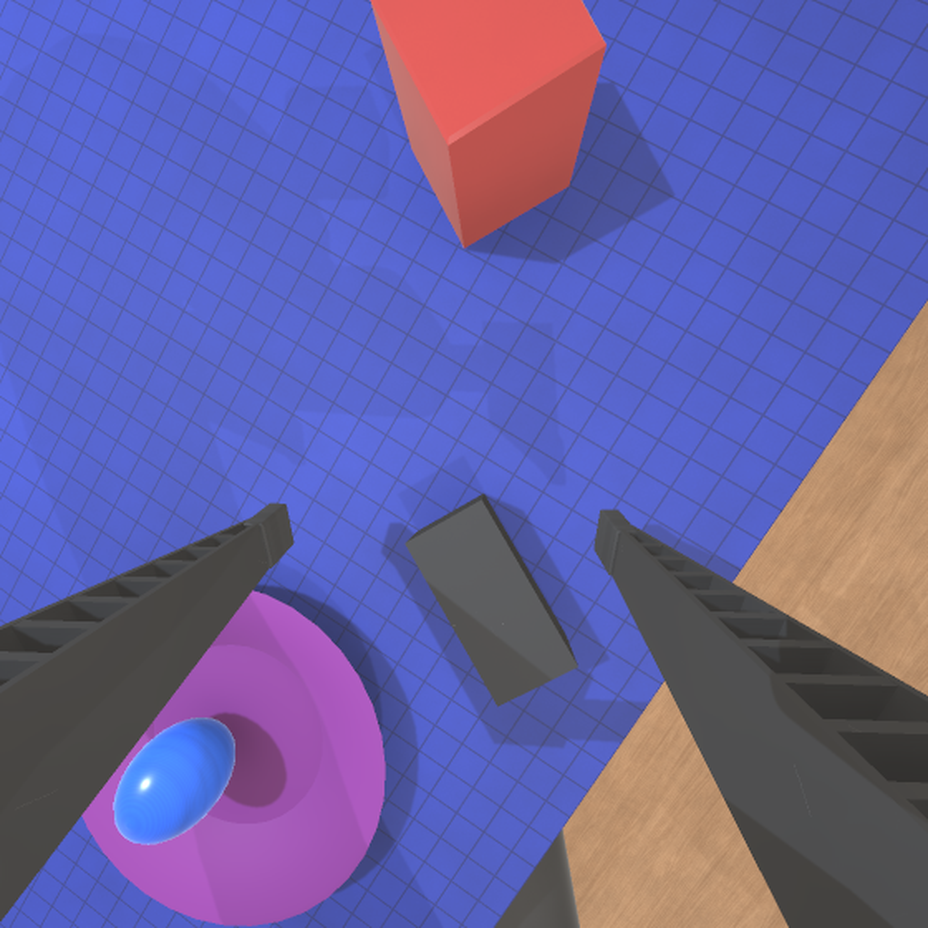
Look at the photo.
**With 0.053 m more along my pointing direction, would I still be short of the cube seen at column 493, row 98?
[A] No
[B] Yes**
[A]

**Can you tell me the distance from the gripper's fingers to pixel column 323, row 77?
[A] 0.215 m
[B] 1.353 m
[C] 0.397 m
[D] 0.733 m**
[A]

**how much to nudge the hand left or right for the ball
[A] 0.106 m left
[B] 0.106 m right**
[A]

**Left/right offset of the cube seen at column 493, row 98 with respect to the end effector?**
0.016 m right

